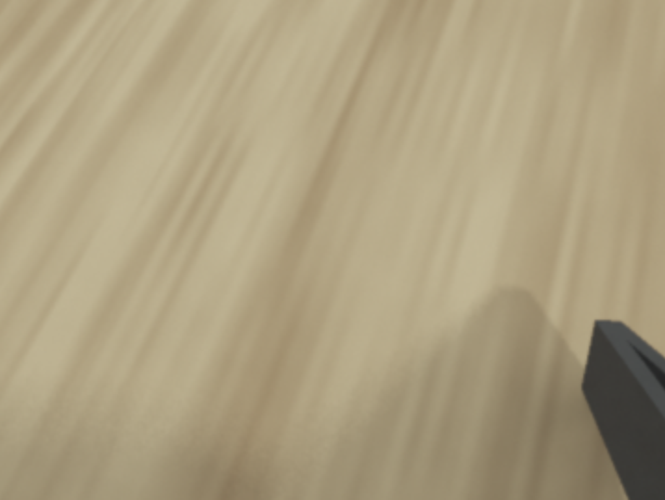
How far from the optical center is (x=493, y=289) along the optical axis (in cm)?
15.2

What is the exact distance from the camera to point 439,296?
15.2cm

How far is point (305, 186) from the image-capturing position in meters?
0.17

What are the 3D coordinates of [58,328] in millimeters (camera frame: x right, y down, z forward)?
(-43, 12, 150)

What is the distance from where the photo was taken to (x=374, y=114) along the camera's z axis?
0.577ft

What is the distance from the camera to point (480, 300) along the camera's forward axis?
0.15m

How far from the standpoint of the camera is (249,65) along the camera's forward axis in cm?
18.5

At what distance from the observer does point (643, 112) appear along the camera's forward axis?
174 millimetres

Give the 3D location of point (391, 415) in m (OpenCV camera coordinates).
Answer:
(0.008, 0.023, 0.140)

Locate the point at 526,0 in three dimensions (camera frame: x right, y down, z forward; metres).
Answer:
(0.038, -0.049, 0.193)

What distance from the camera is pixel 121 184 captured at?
167 millimetres

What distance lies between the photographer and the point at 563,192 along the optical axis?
0.536 feet

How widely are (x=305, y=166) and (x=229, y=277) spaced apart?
26 millimetres
